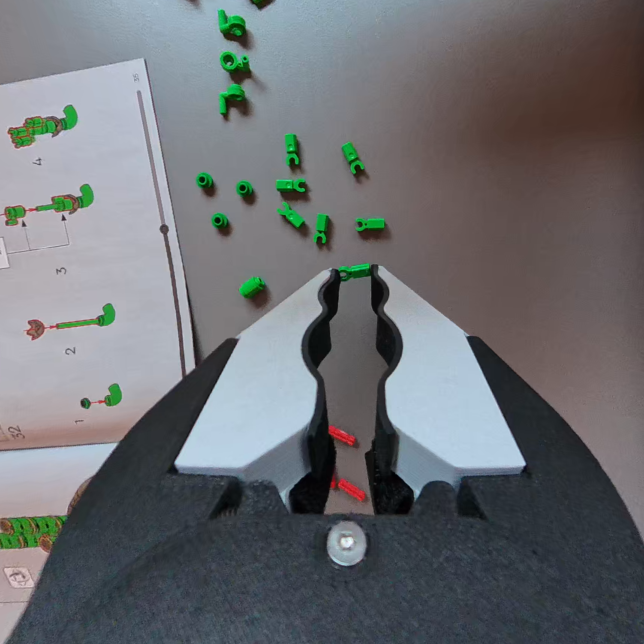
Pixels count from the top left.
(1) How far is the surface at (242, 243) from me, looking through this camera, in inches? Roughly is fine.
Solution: Roughly 7 in
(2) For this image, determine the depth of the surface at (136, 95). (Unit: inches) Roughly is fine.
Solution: Roughly 7 in
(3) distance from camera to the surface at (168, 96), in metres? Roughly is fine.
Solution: Roughly 0.17 m
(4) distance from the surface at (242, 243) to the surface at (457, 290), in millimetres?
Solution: Roughly 111 mm
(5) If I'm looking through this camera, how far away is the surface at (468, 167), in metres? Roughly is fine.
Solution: Roughly 0.15 m
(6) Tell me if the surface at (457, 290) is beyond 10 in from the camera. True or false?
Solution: False
